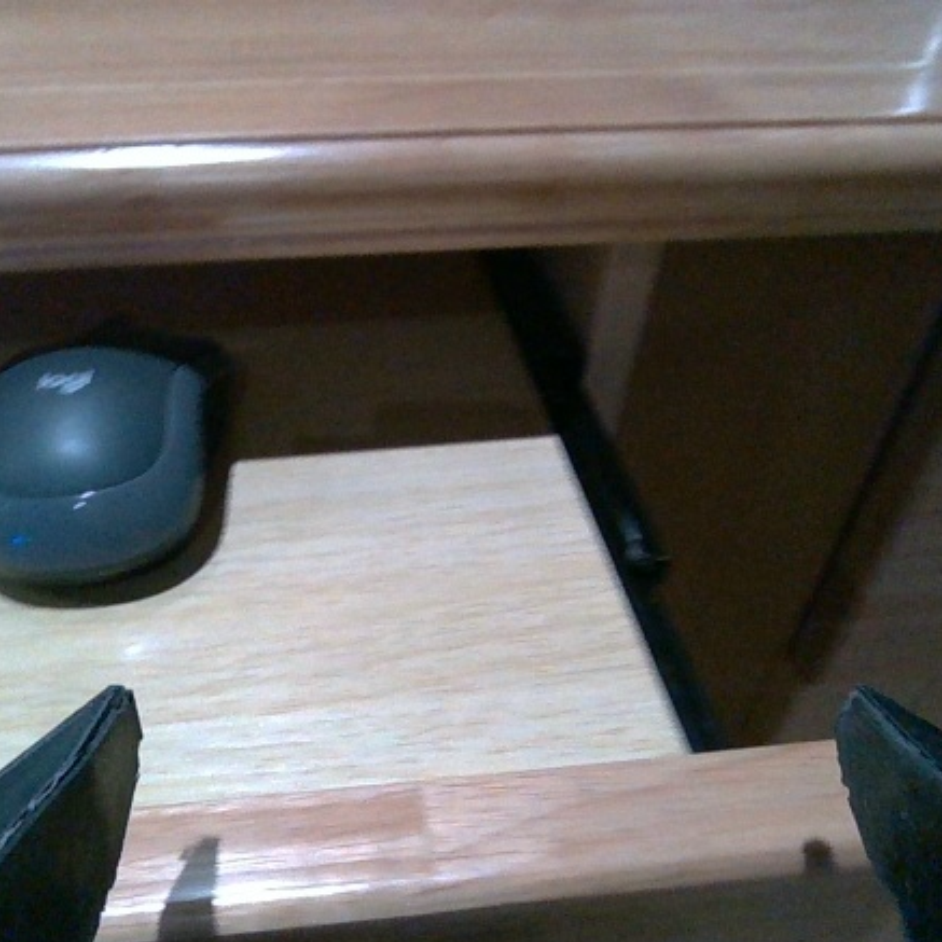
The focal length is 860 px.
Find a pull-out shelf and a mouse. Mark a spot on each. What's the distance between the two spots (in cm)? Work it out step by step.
Pull-out shelf: pixel (367, 606), depth ≈ 19.0 cm
Mouse: pixel (85, 492), depth ≈ 17.7 cm
Offset across the image ≈ 6.3 cm
Depth offset = 19.0 - 17.7 = 1.3 cm
Straight-line distance = sqrt(offset across the image^2 + depth offset^2) = sqrt(6.3^2 + 1.3^2) = 6.4 cm
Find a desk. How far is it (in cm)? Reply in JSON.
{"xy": [367, 89], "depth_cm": 20.9}
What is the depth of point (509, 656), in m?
0.179
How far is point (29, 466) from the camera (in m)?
0.178
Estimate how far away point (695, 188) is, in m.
0.189
